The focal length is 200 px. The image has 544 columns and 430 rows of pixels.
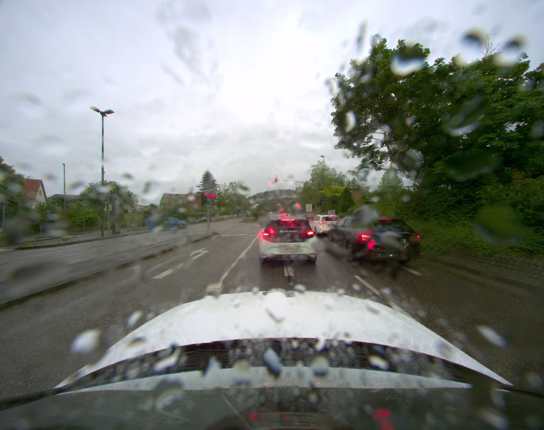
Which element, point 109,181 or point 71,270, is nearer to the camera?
point 71,270

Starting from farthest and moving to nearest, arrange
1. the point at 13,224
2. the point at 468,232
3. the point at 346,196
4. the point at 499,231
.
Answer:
the point at 13,224
the point at 346,196
the point at 468,232
the point at 499,231

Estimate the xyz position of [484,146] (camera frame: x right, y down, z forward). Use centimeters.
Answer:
(727, -231, 710)

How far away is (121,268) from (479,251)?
10382mm

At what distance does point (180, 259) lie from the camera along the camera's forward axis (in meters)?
7.05

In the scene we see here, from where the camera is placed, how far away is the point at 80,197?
214 feet

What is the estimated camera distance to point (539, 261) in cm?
457

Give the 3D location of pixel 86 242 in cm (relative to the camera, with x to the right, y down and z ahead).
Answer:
(-1246, 188, 1341)

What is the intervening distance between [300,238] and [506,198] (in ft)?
22.5

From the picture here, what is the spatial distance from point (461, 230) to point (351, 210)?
1478 centimetres

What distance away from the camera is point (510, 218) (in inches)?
252

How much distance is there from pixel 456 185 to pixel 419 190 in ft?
6.01

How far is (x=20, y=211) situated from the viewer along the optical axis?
28.6 m

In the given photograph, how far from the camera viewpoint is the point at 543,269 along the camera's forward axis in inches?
173

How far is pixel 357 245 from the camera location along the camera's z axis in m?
5.77

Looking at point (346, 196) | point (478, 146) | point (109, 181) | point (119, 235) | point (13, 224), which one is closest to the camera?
point (478, 146)

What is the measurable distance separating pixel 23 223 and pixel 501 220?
49.9 metres

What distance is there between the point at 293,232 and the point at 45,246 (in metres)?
14.7

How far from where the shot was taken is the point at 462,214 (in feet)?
26.7

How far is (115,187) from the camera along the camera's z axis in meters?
68.8

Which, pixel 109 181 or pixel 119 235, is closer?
pixel 119 235

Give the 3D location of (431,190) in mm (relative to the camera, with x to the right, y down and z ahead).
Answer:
(7067, -1034, 9221)

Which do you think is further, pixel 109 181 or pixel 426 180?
pixel 109 181
